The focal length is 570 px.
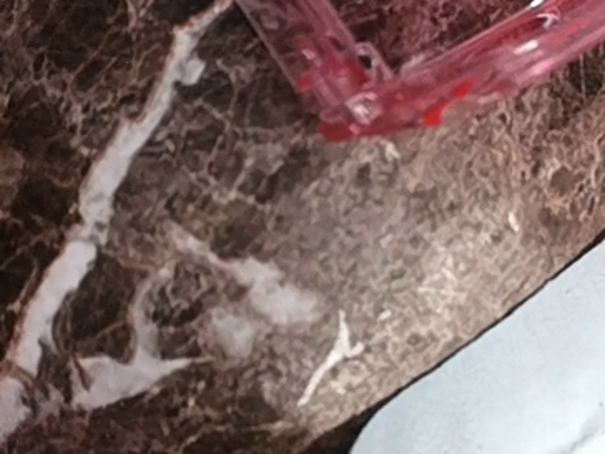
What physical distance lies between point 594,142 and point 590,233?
19 millimetres

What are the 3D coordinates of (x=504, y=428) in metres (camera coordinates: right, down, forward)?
(0.040, 0.041, 0.105)

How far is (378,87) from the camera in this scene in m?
0.062

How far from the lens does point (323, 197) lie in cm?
9.4

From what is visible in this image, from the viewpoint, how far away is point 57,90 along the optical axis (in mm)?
83

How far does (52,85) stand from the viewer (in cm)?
8.3

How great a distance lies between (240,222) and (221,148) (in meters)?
0.012

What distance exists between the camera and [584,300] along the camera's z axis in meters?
0.108

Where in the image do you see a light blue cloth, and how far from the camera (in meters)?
(587, 423), 0.110 meters

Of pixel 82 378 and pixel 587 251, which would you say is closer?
pixel 82 378

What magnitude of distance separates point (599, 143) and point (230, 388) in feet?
0.289

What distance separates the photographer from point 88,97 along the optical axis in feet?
0.277

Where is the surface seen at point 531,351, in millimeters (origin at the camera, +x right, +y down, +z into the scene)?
(45, 25, 106)

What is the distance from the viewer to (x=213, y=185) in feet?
0.295

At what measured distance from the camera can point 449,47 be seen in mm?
99

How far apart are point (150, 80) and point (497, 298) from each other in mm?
73
